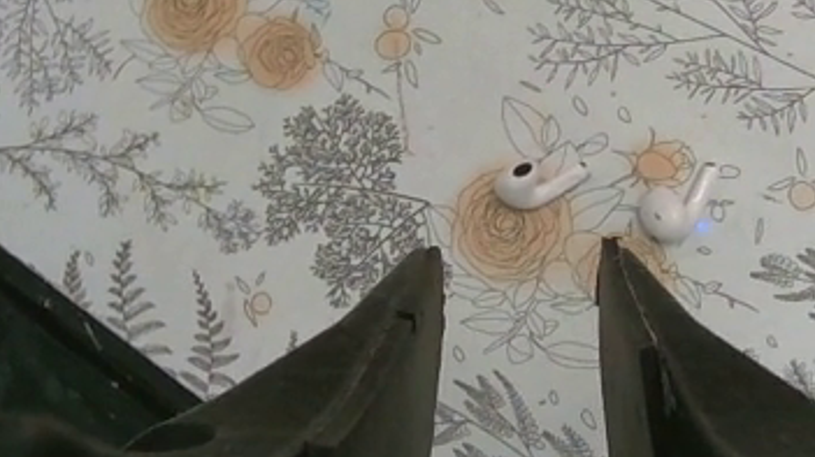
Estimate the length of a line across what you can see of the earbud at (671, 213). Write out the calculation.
Actual size ≈ 2.5 cm
Opposite edges: (642, 227), (709, 195)
Apparent size = √((709 − 642)² + (227 − 195)²) = 74 px
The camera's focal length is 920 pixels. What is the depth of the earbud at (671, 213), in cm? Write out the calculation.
Distance = focal length × actual size ÷ apparent size = 920 × 2.5 ÷ 74 = 31.1 cm
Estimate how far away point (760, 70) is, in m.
0.310
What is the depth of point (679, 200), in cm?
29.7
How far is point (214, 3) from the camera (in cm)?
34.0
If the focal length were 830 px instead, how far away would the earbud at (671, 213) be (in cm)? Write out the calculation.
Distance = focal length × actual size ÷ apparent size = 830 × 2.5 ÷ 74 = 28.0 cm
